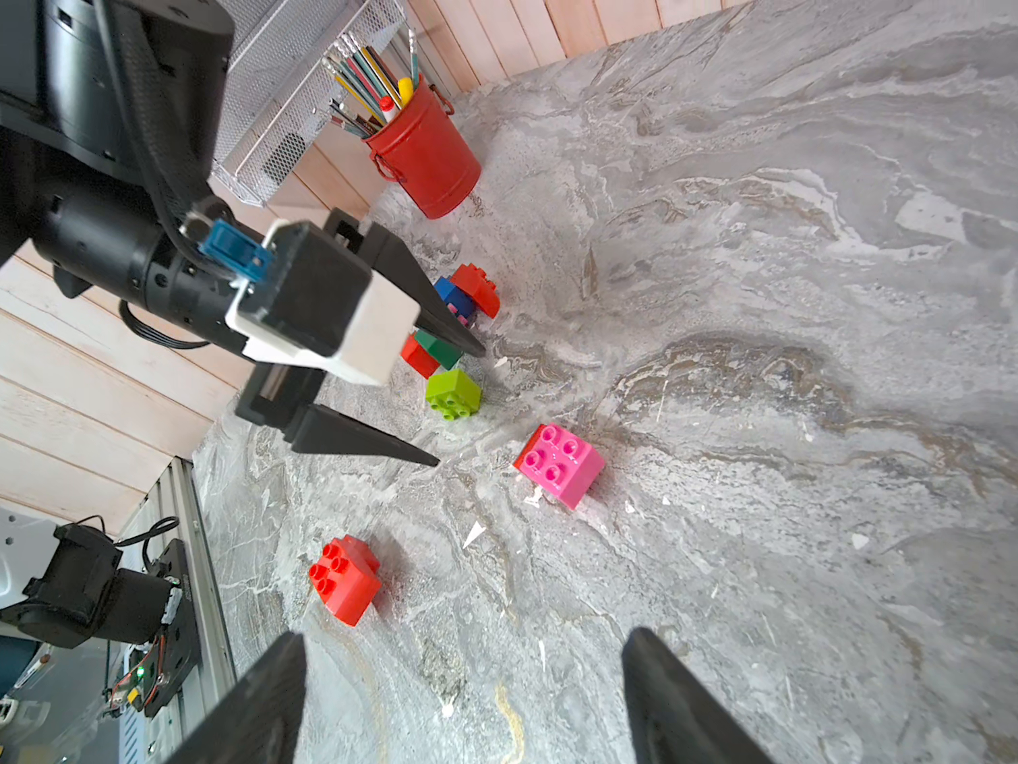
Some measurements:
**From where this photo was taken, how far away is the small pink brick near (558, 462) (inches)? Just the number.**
9.8

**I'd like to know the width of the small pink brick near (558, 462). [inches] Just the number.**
1.7

